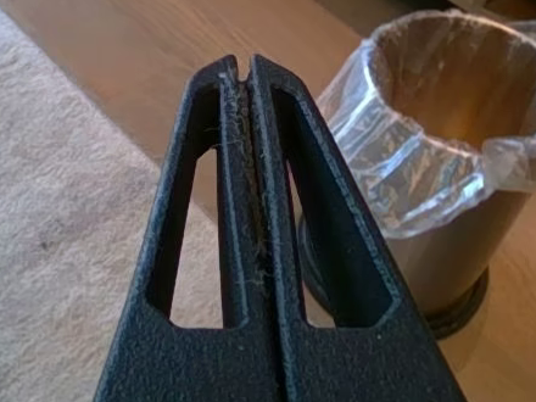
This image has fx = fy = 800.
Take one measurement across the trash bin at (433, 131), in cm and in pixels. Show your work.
Physical size ≈ 20.0 cm
Endpoints: (341, 69), (528, 195)
Size in pixels = √((528 − 341)² + (195 − 69)²) = 225 px
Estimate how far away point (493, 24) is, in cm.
79.7
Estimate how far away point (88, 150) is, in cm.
105.8
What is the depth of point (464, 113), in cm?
86.3
